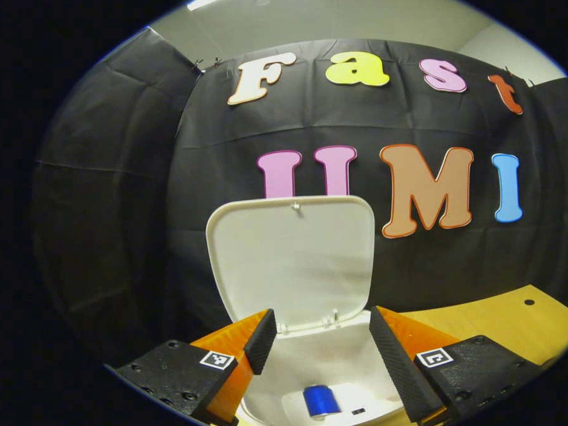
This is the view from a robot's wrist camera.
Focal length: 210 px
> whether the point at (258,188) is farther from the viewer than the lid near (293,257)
yes
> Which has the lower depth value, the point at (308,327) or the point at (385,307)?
the point at (308,327)
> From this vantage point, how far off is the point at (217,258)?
193 millimetres
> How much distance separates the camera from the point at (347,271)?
222 millimetres
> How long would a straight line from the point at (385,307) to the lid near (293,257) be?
578 millimetres
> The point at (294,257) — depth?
210 millimetres
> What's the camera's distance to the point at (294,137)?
579 millimetres
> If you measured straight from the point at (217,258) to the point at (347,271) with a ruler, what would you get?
152 millimetres
